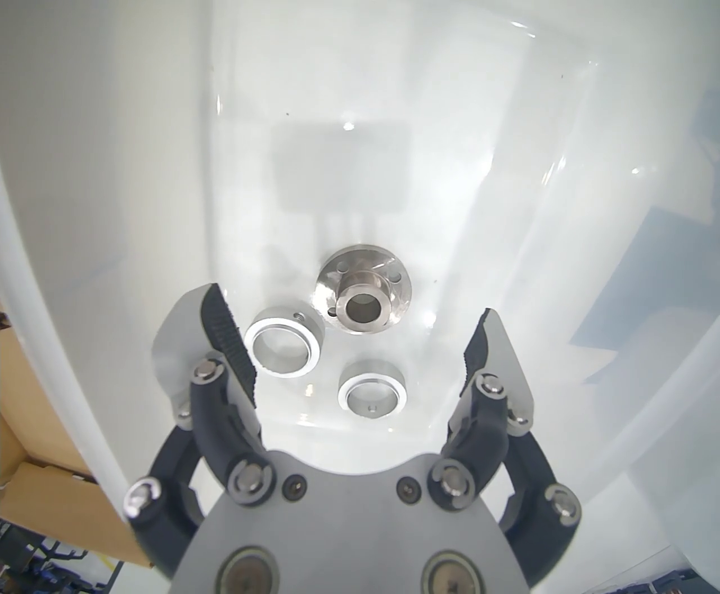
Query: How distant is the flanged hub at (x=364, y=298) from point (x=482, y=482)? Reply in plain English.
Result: Estimated: 99 millimetres.
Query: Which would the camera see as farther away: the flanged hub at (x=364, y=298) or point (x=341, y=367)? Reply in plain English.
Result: The farther one is point (x=341, y=367).
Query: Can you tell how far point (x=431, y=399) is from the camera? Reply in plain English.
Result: The depth is 206 millimetres.
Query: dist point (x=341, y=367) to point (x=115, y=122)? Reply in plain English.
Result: The distance is about 189 millimetres.
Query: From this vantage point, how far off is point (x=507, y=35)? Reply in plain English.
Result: I'd say 106 millimetres.
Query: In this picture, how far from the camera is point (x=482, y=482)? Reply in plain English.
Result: Roughly 62 millimetres from the viewpoint.
